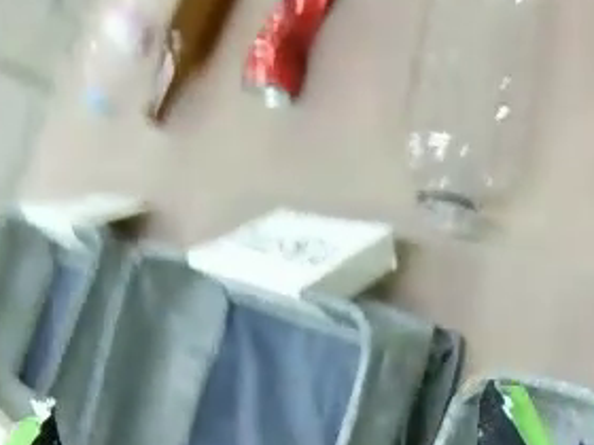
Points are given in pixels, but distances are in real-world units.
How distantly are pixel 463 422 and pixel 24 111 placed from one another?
115.88 inches

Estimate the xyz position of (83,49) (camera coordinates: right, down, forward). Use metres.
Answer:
(-0.306, -0.252, 1.070)

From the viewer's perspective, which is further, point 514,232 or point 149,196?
point 149,196

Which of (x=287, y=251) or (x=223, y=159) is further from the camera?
(x=223, y=159)

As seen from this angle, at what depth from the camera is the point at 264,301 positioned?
64.6 centimetres

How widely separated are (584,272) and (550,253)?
3.0cm

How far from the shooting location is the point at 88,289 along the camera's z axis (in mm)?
697

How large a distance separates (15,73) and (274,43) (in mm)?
2706

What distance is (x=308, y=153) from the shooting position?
0.686 m

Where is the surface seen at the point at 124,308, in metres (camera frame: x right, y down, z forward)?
(-0.149, 0.074, 0.654)

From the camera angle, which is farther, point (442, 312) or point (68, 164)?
point (68, 164)

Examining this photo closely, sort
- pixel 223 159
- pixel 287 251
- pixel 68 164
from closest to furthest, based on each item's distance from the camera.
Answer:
pixel 287 251
pixel 223 159
pixel 68 164

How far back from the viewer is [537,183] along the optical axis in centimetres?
52.0

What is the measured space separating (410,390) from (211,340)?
0.251 meters

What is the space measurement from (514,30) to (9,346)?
2.275 ft

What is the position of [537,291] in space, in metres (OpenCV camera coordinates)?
(0.160, 0.045, 0.496)

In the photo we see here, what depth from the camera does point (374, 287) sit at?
59.0cm

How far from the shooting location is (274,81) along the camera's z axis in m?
0.690

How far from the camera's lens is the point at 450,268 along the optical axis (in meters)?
0.550

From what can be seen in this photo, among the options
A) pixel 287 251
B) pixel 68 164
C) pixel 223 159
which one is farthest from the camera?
pixel 68 164

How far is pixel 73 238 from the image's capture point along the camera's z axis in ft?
2.602

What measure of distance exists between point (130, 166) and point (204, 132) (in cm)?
13.0

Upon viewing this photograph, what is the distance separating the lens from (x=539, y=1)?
1.831 ft
